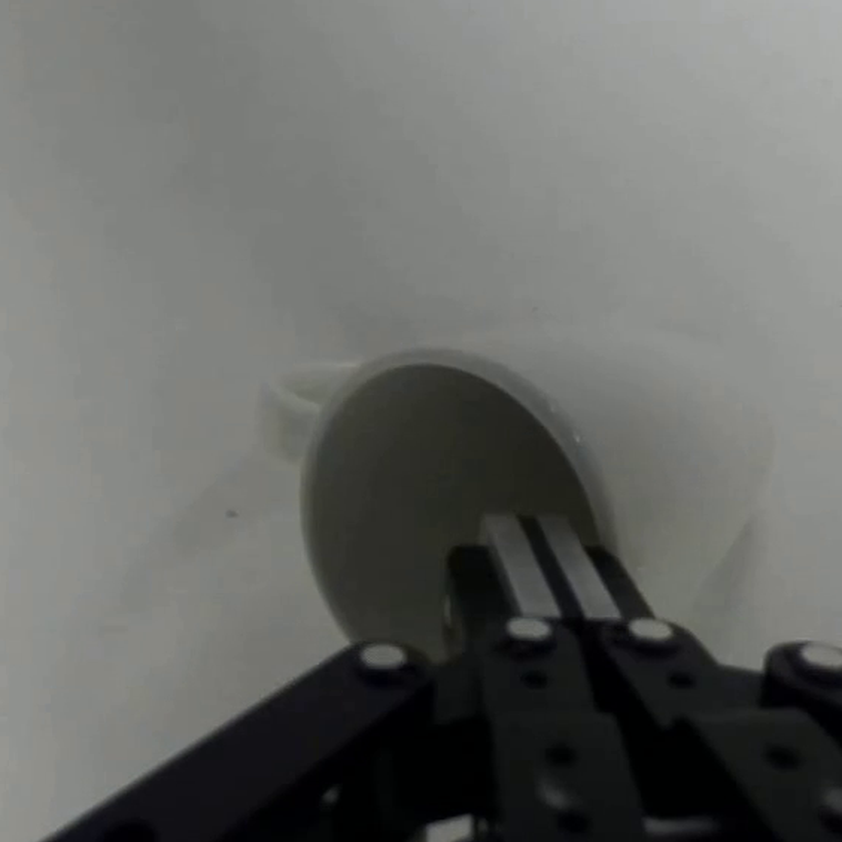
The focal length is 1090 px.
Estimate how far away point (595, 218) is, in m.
0.271
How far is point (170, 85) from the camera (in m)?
0.257
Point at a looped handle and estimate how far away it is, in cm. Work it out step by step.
Pixel: (300, 389)
Opposite edges: (266, 449), (319, 362)
Span in the image = sqrt((319 - 266)^2 + (449 - 362)^2) = 102 px
Real span ≈ 2.7 cm
Depth = focal length * real span / span in the image = 1090 * 2.7 / 102 = 28.9 cm
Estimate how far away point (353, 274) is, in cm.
27.2
